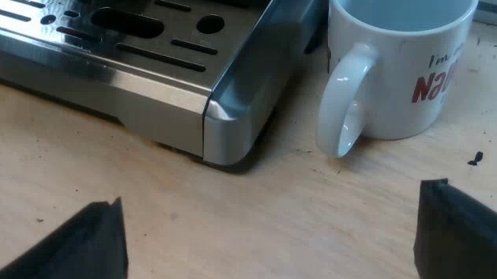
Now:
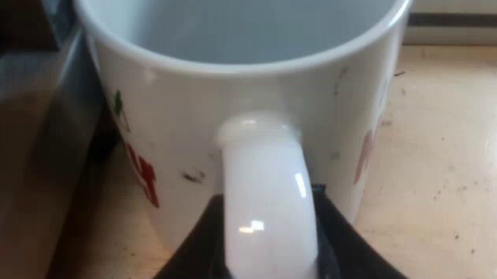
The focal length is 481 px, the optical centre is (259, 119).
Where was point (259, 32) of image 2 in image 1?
[409, 2]
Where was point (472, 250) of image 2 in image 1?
[490, 141]
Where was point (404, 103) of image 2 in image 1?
[492, 63]
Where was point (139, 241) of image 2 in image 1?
[321, 91]
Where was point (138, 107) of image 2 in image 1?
[344, 23]
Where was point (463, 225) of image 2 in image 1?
[491, 129]
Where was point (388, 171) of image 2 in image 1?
[462, 95]
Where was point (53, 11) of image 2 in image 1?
out of view
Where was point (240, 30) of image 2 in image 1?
out of view
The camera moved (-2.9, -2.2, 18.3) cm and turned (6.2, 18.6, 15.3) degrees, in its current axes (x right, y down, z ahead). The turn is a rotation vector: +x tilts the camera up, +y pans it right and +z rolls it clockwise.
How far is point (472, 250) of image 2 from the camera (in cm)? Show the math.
Match in image 1: (490, 141)
Lens distortion: small
Corrected for the turn = (490, 141) rotated by (-6.2, -18.6, -15.3) degrees = (325, 152)
Shift in x = 325 - 472 = -147 px
Pixels from centre = 325 - 259 = 66 px
Depth = (focal length * move right - pixels from centre * move ahead) / shift = (481 * (-2.9) - 66 * 18.3) / (-147) = (-1394.9 - 1207.8) / (-147) = -2602.7 / (-147) = 17.7 cm
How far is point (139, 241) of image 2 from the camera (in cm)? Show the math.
Match in image 1: (321, 91)
Lens distortion: small
Corrected for the turn = (321, 91) rotated by (-6.2, -18.6, -15.3) degrees = (162, 148)
Shift in y = 148 - 241 = -93 px
Pixels from centre = 148 - 119 = 29 px
Depth = (focal length * move down - pixels from centre * move ahead) / shift = (481 * (-2.2) - 29 * 18.3) / (-93) = (-1058.2 - 530.7) / (-93) = -1588.9 / (-93) = 17.1 cm
